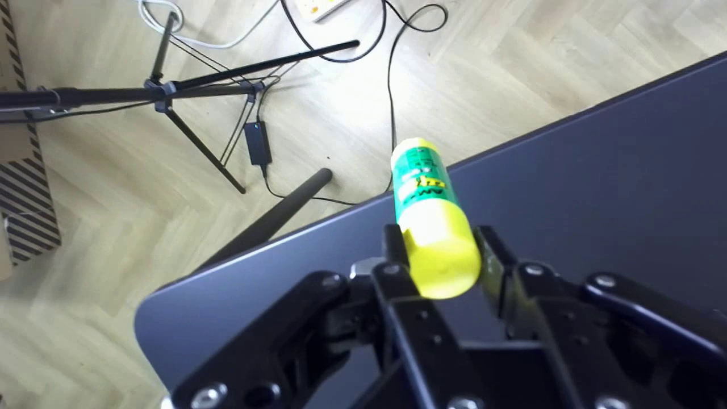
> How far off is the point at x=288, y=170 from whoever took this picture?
Looks like 45.9 inches.
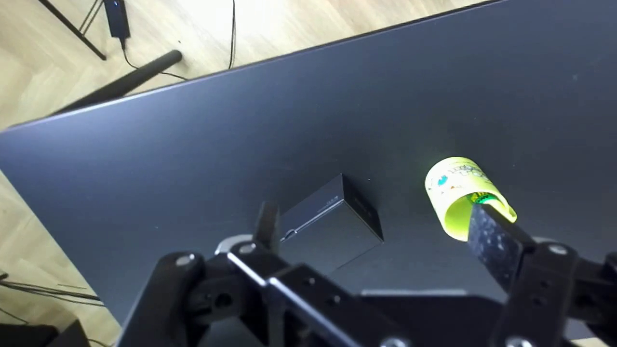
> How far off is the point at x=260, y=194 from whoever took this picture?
Looks like 23.2 inches.
